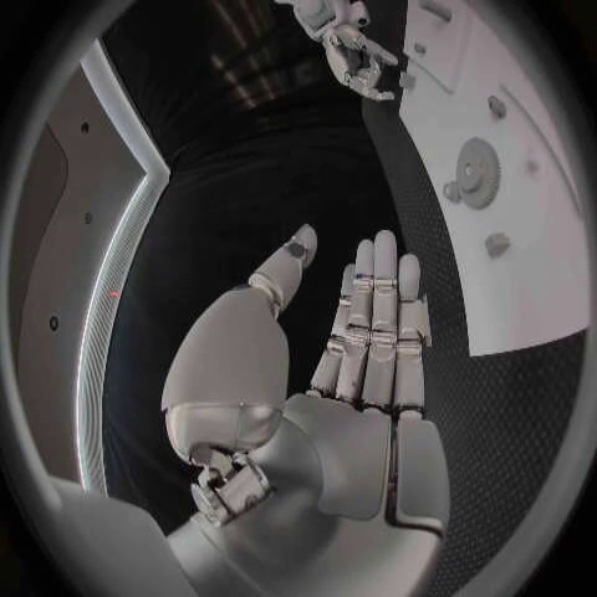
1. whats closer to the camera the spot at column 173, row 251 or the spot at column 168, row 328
The spot at column 168, row 328 is in front.
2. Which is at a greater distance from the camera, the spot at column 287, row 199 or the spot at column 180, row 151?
Farther: the spot at column 180, row 151
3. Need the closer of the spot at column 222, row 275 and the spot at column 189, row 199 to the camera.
The spot at column 222, row 275, I think.
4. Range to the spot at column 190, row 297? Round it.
About 32 inches.
